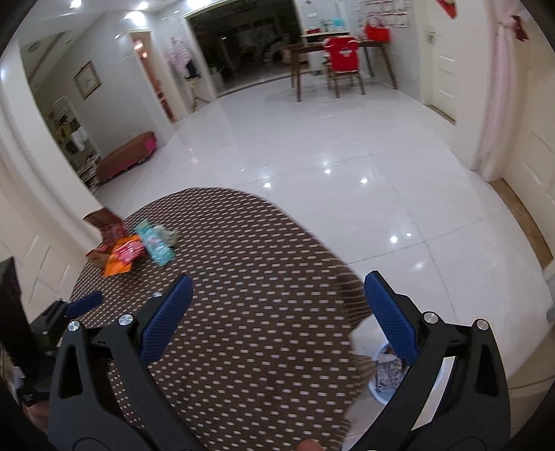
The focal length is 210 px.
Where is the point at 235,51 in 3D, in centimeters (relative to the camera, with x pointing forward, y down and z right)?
(399.6, -392.1, -103.1)

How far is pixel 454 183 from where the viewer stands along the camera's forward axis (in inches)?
41.11

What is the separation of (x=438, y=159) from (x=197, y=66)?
4.13 meters

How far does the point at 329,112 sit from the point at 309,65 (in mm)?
2250

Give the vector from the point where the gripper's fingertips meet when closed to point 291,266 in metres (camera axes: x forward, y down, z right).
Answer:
(0.104, 0.022, 0.014)

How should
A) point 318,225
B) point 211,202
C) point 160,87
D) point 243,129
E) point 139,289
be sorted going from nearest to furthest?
point 139,289, point 211,202, point 318,225, point 243,129, point 160,87

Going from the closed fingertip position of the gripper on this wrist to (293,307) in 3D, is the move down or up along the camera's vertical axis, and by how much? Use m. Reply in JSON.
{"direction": "down", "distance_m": 0.058}

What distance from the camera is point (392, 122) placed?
5.496 feet

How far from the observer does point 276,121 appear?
2160 millimetres

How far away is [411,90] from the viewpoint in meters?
1.97

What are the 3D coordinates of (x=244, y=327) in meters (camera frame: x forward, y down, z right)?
(0.200, 0.118, -0.035)

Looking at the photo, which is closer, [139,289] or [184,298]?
[184,298]

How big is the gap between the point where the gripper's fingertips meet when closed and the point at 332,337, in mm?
105

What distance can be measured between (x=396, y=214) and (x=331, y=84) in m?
2.57

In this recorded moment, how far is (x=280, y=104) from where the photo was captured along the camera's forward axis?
8.319 feet

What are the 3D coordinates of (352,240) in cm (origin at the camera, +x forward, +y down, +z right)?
(100.2, 13.1, 36.5)

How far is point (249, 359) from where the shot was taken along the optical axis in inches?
6.93

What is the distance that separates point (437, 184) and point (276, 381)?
4.655 feet

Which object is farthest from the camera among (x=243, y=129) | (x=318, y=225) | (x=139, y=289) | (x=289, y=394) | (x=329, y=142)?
(x=243, y=129)

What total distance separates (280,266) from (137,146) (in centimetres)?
302.5

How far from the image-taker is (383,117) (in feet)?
5.76

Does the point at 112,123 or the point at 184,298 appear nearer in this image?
the point at 184,298

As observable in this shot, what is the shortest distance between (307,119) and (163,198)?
1.97 m

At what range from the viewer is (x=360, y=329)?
28.06 inches

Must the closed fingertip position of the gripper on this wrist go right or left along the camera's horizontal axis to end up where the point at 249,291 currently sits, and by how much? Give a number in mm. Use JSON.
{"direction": "left", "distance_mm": 33}

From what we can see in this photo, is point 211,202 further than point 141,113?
No

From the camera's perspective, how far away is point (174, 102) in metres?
3.25
